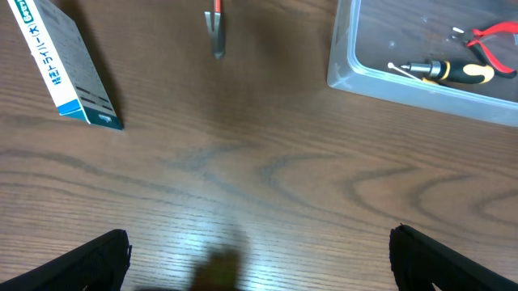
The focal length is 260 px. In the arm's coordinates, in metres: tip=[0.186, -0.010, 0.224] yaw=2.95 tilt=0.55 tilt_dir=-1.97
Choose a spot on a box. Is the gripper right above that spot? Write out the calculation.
Box: at (49, 28)
Where the gripper would land: (236, 187)
Error right in the picture ~ -0.186 m
Error up in the picture ~ 0.159 m
Picture right, in the arm's axes = (cos(yaw), sin(yaw)) = (cos(2.95), sin(2.95)) = (-0.982, 0.190)
Picture up, in the arm's axes = (-sin(yaw), cos(yaw)) = (-0.190, -0.982)
Move = error right * picture right + error up * picture up = -0.186 * (-0.982, 0.190) + 0.159 * (-0.190, -0.982) = (0.152, -0.191) m
New position = tip + move = (0.186, -0.010) + (0.152, -0.191) = (0.338, -0.201) m
Distance to move = sqrt(0.152**2 + (-0.191)**2) = 0.244 m
Lined up (within 0.02 m)? 0.244 >= 0.02, so no
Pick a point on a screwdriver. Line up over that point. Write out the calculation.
Screwdriver: at (459, 72)
Where the gripper would land: (236, 187)
Error right in the picture ~ 0.293 m
Error up in the picture ~ 0.153 m
Picture right, in the arm's axes = (cos(yaw), sin(yaw)) = (cos(2.95), sin(2.95)) = (-0.982, 0.190)
Picture up, in the arm's axes = (-sin(yaw), cos(yaw)) = (-0.190, -0.982)
Move = error right * picture right + error up * picture up = 0.293 * (-0.982, 0.190) + 0.153 * (-0.190, -0.982) = (-0.317, -0.095) m
New position = tip + move = (0.186, -0.010) + (-0.317, -0.095) = (-0.131, -0.105) m
Distance to move = sqrt((-0.317)**2 + (-0.095)**2) = 0.331 m
Lined up before moving (within 0.02 m)? 0.331 >= 0.02, so no
